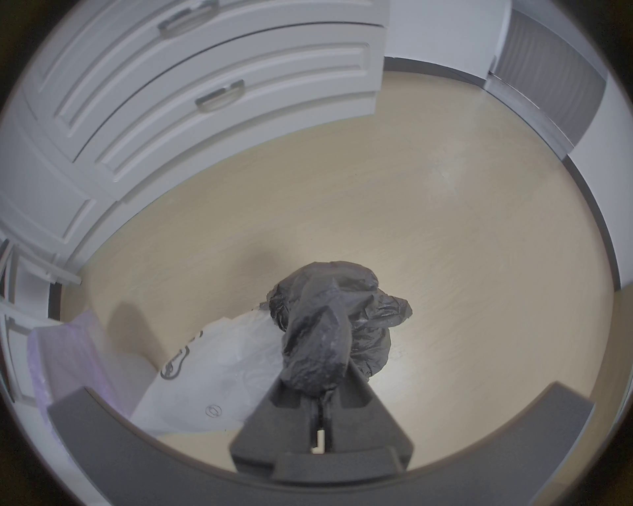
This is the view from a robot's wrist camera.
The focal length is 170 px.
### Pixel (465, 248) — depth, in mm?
255mm

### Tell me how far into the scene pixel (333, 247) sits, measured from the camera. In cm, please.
27.7cm

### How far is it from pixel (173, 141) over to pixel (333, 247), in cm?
43.3cm

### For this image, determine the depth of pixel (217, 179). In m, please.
0.369m

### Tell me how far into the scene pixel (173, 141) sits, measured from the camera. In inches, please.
10.8in

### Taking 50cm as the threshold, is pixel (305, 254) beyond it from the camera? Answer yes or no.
no

